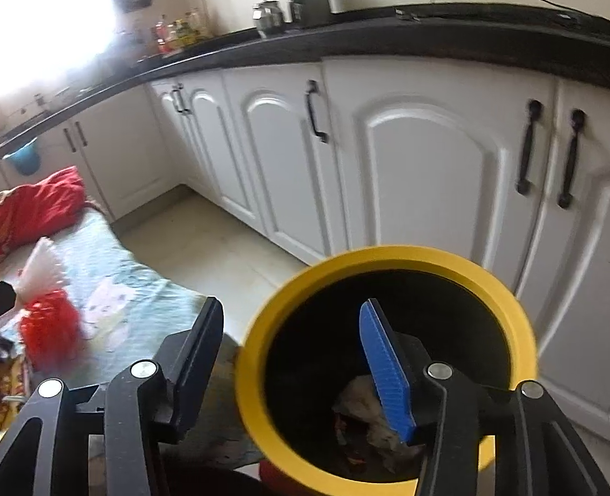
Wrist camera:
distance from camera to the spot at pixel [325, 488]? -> I'd say 18.7 cm.
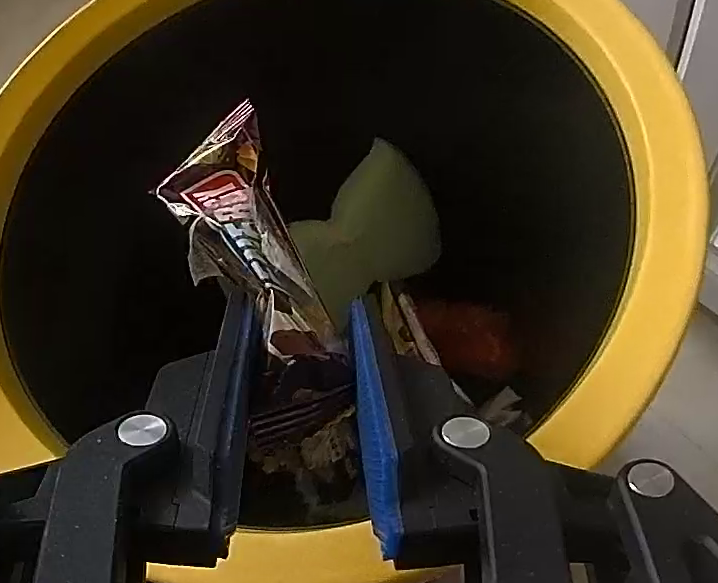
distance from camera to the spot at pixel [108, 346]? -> I'd say 26.1 cm.
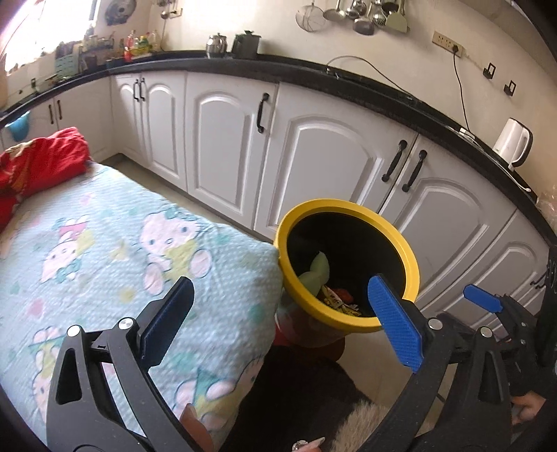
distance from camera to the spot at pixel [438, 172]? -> I'd say 43.3 cm.
